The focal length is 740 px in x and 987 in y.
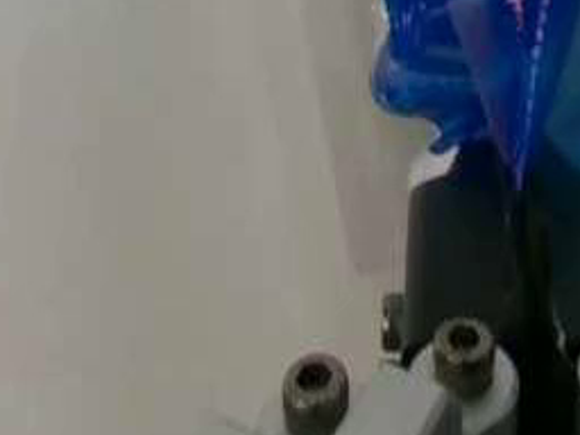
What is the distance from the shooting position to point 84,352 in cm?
52.0

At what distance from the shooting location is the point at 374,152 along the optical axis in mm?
429

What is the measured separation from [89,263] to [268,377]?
13.1 centimetres

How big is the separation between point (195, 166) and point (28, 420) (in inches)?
6.92

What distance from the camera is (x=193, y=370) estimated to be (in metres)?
0.528

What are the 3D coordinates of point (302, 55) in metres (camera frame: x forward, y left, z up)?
(0.456, -0.009, 0.075)

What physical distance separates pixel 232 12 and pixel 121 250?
0.136 metres

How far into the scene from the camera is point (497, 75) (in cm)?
11.2

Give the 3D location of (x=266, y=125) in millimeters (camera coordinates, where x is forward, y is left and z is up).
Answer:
(471, 13, 43)

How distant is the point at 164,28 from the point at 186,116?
1.68 inches

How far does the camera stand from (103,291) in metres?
0.505

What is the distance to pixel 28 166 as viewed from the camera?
1.562 ft

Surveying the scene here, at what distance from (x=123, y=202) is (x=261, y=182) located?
0.084 m

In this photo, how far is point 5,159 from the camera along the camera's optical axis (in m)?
0.475

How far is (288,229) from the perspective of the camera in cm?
49.6

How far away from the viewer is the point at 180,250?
497 mm

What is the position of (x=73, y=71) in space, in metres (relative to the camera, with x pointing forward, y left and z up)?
(0.458, 0.122, 0.065)

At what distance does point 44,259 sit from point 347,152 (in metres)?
0.200
